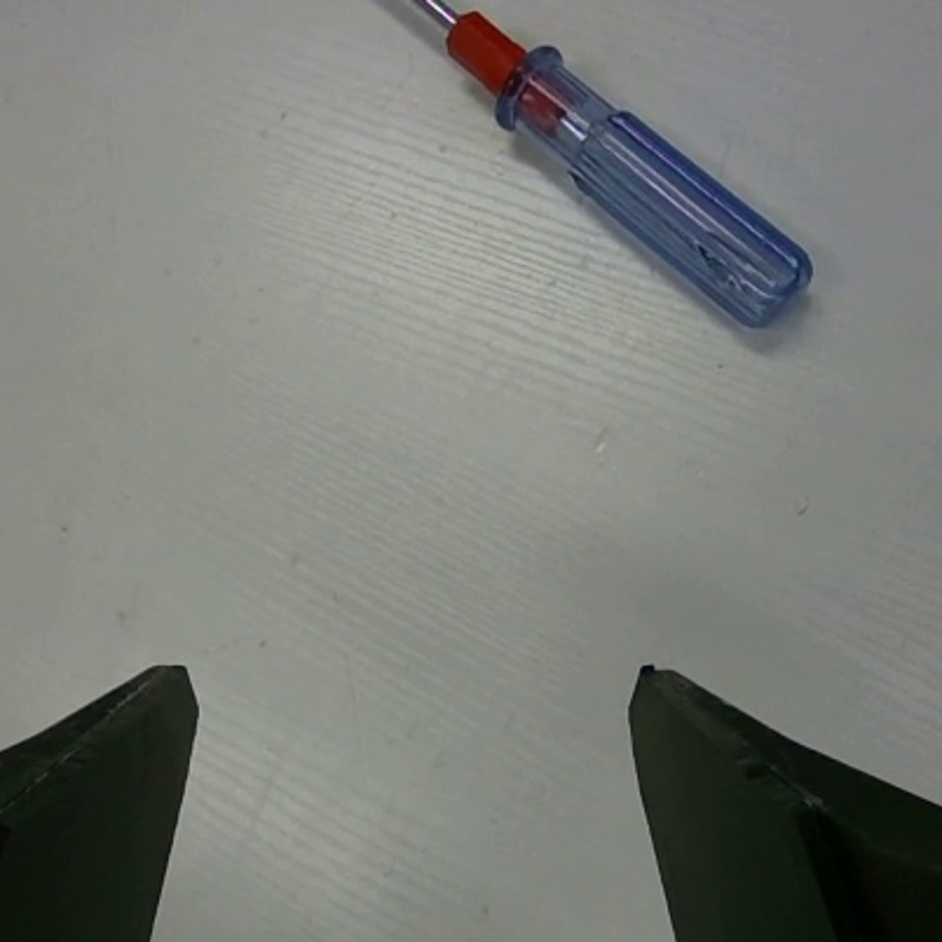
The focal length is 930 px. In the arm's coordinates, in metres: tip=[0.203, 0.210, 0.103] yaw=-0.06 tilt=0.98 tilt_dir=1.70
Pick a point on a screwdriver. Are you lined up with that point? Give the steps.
Screwdriver: pixel (619, 162)
Where the gripper would land if lowered straight down: (519, 671)
Offset right in the image: about 0.031 m
Offset up in the image: about 0.131 m
Image right, in the arm's axes = (cos(yaw), sin(yaw)) = (cos(-0.06), sin(-0.06)) = (0.998, -0.060)
Image up, in the arm's axes = (-sin(yaw), cos(yaw)) = (0.060, 0.998)
Move = offset right * image right + offset up * image up = 0.031 * (0.998, -0.060) + 0.131 * (0.060, 0.998) = (0.039, 0.129) m
Target = tip + move = (0.203, 0.210) + (0.039, 0.129) = (0.242, 0.339) m
Length of the move = sqrt(0.039^2 + 0.129^2) = 0.135 m
Lined up (within 0.02 m)? 0.135 >= 0.02, so no
